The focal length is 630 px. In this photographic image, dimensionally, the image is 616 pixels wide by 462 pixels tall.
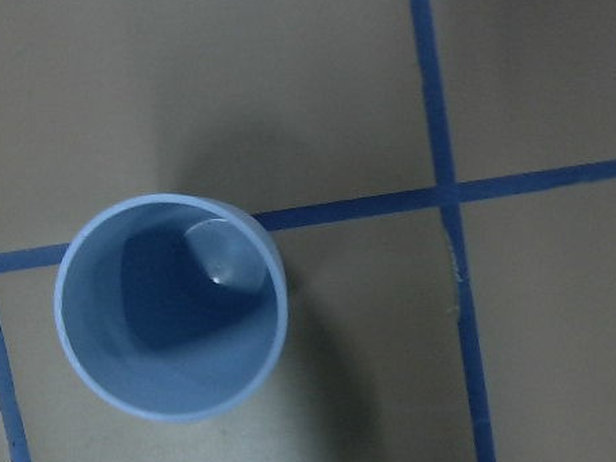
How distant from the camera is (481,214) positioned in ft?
0.930

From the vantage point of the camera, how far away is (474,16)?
10.83 inches

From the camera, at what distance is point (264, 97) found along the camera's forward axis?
0.279m

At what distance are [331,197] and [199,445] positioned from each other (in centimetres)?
13.4

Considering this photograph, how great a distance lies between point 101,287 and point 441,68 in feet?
0.553

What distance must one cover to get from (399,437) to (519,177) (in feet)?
0.436

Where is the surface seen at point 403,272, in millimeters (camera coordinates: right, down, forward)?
(44, 19, 286)

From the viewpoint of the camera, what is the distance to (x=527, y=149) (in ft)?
0.920

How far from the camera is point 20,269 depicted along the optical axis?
28.8 cm

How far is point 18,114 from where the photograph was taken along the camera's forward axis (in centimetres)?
28.1

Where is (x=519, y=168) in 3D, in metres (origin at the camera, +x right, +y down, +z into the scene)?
(0.094, -0.028, 0.281)

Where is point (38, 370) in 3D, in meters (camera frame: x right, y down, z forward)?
(-0.127, 0.066, 0.293)

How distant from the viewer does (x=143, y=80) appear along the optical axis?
0.279 meters

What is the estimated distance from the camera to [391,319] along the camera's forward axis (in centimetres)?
28.8

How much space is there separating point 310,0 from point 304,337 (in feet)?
0.489

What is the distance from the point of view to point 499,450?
0.294m

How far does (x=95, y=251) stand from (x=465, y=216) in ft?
0.523
